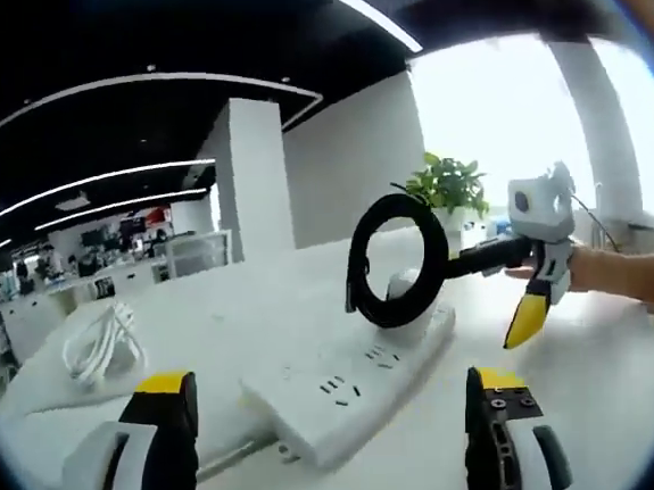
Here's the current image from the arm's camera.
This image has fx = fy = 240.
**please estimate depth for the surface at (336, 205)
(Unit: m) Roughly is fine.**
I'd estimate 3.2 m.

**does the surface at (195, 210) exceed 3 m in distance from the camera
True or false?**
True.

**Which sits closer to the camera, the surface at (225, 147) or the surface at (246, 455), in this frame?**
the surface at (246, 455)

**I'd like the distance from the camera to the surface at (301, 239). (Unit: m) Roughly is fine.**
I'd estimate 3.9 m.

